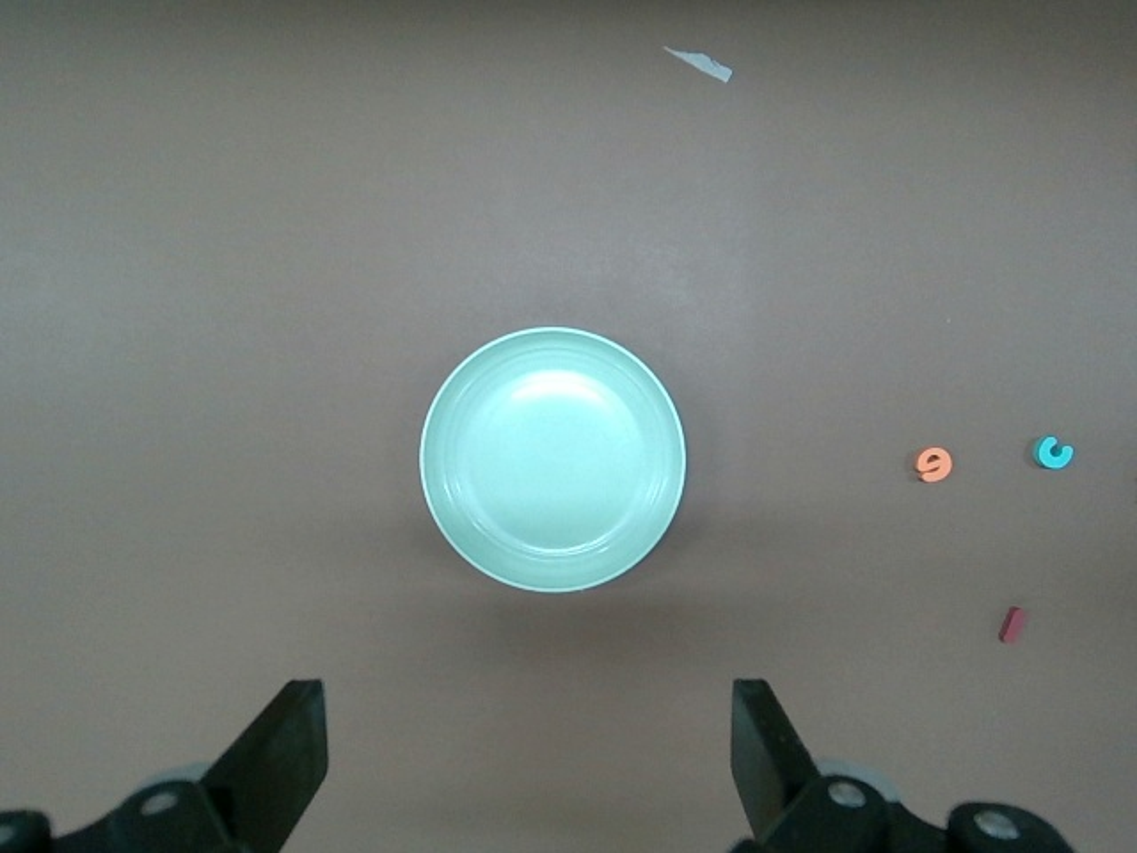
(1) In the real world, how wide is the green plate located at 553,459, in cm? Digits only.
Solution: 19.7
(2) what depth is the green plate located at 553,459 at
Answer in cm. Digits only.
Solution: 53.3
